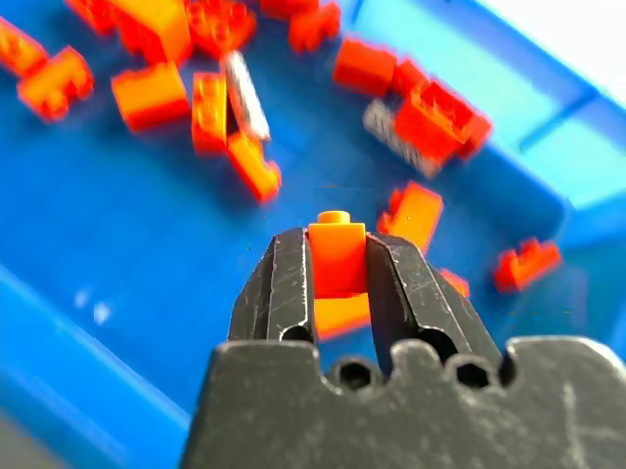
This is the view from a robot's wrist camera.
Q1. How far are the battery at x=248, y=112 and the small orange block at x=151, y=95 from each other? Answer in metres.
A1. ~0.05 m.

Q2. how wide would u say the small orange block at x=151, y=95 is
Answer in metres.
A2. ~0.03 m.

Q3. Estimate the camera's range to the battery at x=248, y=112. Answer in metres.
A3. ~0.19 m.

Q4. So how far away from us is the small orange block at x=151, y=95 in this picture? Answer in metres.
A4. ~0.18 m.

